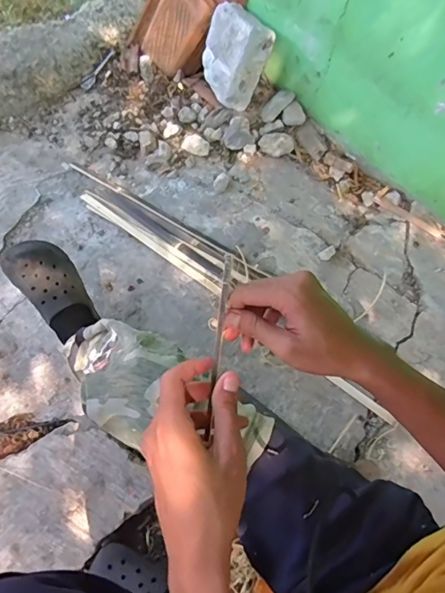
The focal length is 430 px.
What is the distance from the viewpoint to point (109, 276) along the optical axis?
1137 mm

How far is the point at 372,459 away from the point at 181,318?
0.547m

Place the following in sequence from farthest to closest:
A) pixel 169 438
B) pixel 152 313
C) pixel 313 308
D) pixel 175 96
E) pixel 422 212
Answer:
1. pixel 175 96
2. pixel 422 212
3. pixel 152 313
4. pixel 313 308
5. pixel 169 438

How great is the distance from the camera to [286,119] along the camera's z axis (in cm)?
140.7

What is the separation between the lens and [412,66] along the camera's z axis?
104.6cm

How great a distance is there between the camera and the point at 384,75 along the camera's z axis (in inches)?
44.43

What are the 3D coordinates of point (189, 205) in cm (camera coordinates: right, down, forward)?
(-9.6, -26.3, 127.3)

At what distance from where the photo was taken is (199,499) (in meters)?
0.302

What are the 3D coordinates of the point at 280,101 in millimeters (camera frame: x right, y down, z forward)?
(181, -605, 1375)

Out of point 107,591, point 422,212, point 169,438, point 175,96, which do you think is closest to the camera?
point 169,438

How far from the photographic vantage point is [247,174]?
134.0cm

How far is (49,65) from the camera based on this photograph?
4.742ft

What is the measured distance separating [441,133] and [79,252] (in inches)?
38.01

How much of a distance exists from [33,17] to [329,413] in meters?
2.438

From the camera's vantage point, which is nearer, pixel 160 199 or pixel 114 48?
pixel 160 199

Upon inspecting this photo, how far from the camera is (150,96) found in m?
1.465

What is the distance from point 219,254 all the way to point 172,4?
0.841 meters

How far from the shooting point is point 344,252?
119.3 cm

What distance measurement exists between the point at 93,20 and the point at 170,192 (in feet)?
2.459

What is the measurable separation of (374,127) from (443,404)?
1.025 m

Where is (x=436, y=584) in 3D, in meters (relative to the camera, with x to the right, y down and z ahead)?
(0.229, 0.309, 0.449)

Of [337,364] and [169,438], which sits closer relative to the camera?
[169,438]

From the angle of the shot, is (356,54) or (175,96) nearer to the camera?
(356,54)
